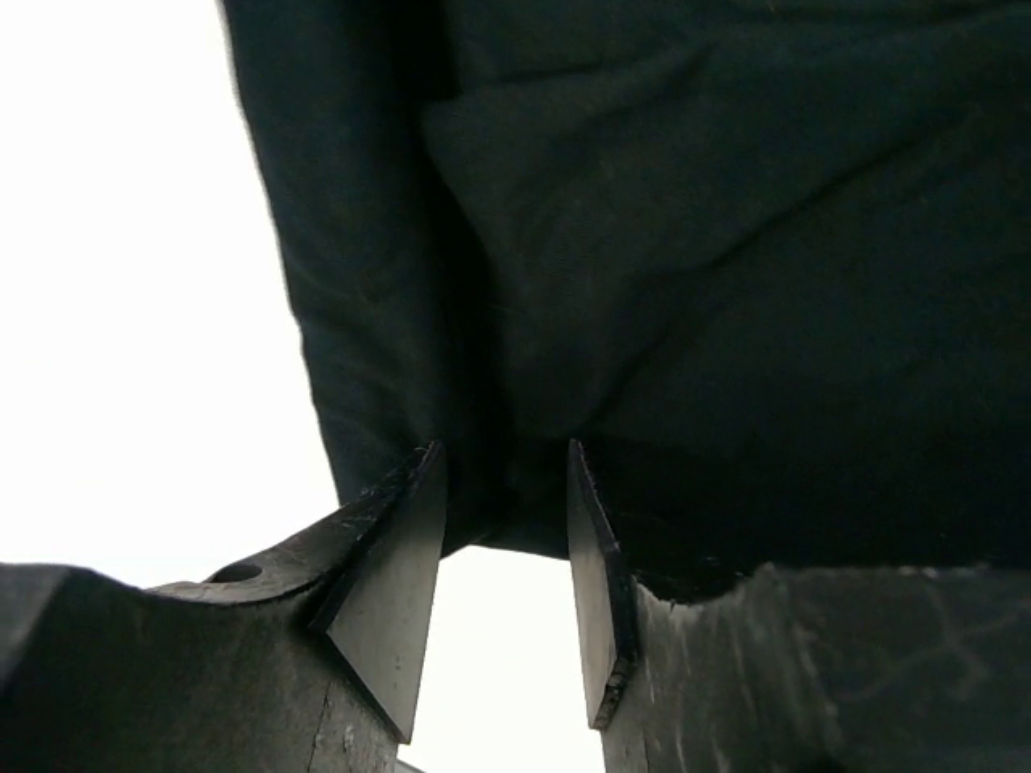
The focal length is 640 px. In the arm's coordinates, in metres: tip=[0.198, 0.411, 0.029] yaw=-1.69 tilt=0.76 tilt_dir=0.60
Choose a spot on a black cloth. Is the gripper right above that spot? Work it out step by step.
Black cloth: at (711, 240)
Going straight down, the gripper lands at: (526, 448)
Error right in the image ≈ 0.041 m
Error up in the image ≈ 0.052 m
Image right, in the arm's axes = (cos(yaw), sin(yaw)) = (cos(-1.69), sin(-1.69)) = (-0.119, -0.993)
Image up, in the arm's axes = (-sin(yaw), cos(yaw)) = (0.993, -0.119)
Move = error right × image right + error up × image up = 0.041 × (-0.119, -0.993) + 0.052 × (0.993, -0.119) = (0.047, -0.047) m
New position = tip + move = (0.198, 0.411) + (0.047, -0.047) = (0.245, 0.364) m
Length of the move = √(0.047² + (-0.047)²) = 0.066 m
Lined up (within 0.02 m)? 0.066 ≥ 0.02, so no
